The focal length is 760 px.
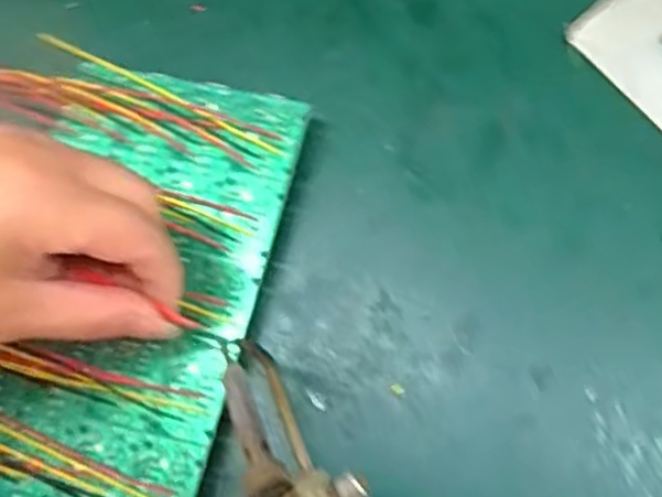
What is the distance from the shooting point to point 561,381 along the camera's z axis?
0.290 meters

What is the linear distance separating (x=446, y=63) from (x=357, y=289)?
0.357 ft

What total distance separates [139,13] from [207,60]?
0.041 m

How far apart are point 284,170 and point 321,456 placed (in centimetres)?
11.5

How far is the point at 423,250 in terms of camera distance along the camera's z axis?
31.4 centimetres

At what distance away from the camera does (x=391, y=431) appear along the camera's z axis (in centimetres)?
29.7

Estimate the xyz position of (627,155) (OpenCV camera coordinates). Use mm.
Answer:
(126, -39, 306)

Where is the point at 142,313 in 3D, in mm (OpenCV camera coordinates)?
(-63, 22, 276)

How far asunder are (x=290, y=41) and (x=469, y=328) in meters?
0.154

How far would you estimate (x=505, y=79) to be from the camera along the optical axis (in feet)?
1.069

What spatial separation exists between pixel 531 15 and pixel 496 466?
0.643 feet

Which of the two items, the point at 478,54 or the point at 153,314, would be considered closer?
the point at 153,314

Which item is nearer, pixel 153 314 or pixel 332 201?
pixel 153 314

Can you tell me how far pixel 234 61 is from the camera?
0.354 metres

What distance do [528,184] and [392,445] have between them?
12.0 cm

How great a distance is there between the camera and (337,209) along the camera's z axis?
0.326 metres

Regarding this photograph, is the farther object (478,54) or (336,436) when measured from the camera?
(478,54)

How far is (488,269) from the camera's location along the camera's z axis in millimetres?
306

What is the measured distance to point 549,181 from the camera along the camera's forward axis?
12.19 inches

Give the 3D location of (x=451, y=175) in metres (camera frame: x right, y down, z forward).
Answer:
(0.052, -0.031, 0.320)

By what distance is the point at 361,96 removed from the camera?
0.337 metres
